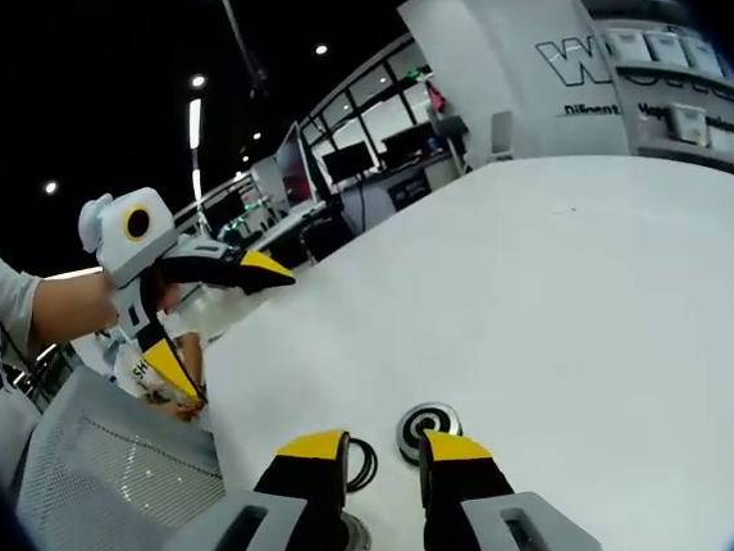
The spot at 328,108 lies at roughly 389 centimeters from the camera.
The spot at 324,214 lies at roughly 75 centimeters from the camera.
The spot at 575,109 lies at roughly 134 centimeters from the camera.
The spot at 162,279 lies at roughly 20 centimeters from the camera.
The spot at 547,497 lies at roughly 8 centimeters from the camera.
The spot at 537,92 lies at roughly 145 centimeters from the camera.
